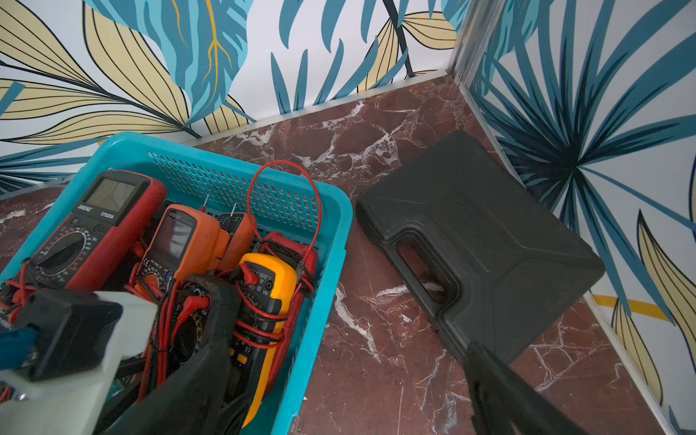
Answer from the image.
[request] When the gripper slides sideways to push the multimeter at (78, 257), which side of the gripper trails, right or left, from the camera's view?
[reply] Right.
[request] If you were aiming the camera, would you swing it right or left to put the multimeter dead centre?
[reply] Left.
